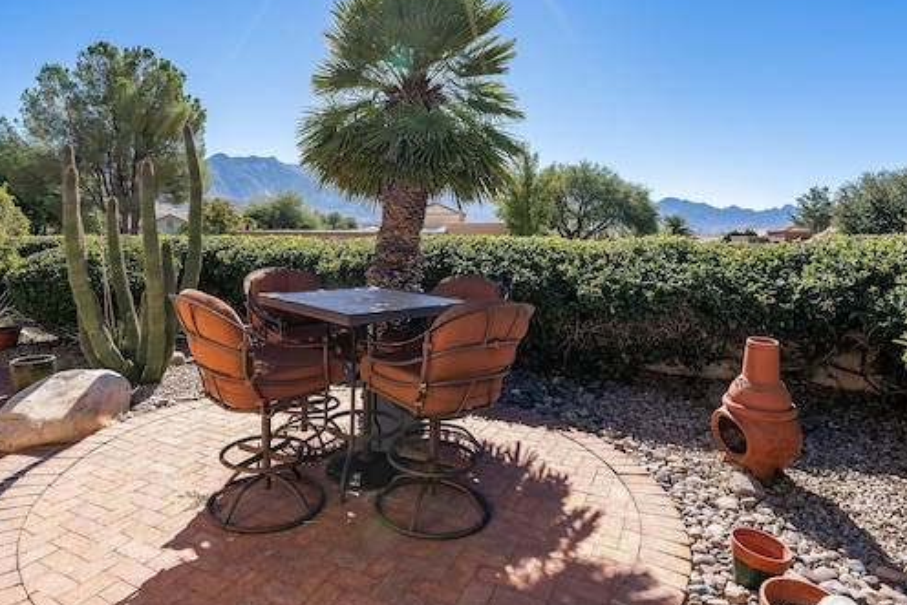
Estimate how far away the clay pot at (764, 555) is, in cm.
230.9
